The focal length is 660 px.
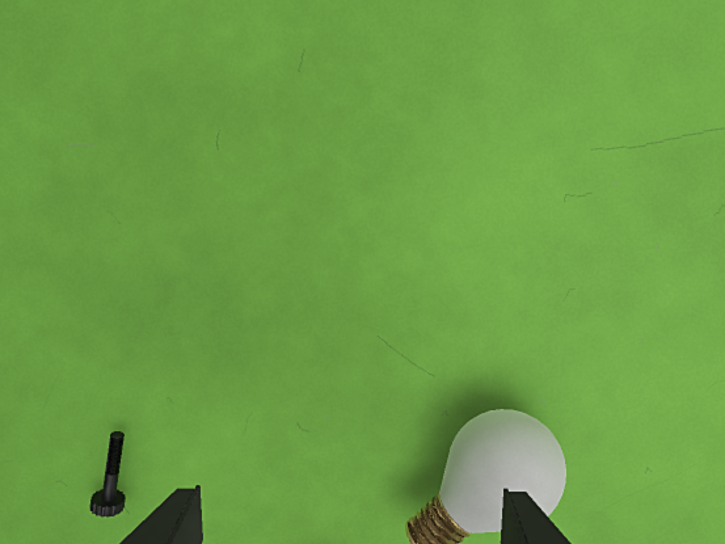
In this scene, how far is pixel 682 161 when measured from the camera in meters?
0.172

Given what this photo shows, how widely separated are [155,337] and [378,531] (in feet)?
0.291

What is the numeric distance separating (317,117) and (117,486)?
0.127m

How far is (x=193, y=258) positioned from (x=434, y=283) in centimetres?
6.8

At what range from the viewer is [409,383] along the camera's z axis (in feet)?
0.620

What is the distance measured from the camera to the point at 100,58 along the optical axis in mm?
174

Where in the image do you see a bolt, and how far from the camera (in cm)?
[109, 492], 19.4 cm

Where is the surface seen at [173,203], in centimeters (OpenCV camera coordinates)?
(-5.2, -1.9, 18.2)

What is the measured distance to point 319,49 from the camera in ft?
0.560

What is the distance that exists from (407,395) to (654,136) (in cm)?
9.8

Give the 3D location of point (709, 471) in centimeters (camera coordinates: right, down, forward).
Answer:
(10.2, 5.8, 19.0)

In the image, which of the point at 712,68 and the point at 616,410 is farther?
the point at 616,410

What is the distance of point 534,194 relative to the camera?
17.6cm

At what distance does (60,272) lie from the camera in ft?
0.616

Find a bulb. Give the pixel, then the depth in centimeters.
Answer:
[483,477], 16.3 centimeters

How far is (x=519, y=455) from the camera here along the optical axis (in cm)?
16.2

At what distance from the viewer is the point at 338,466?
0.196 metres
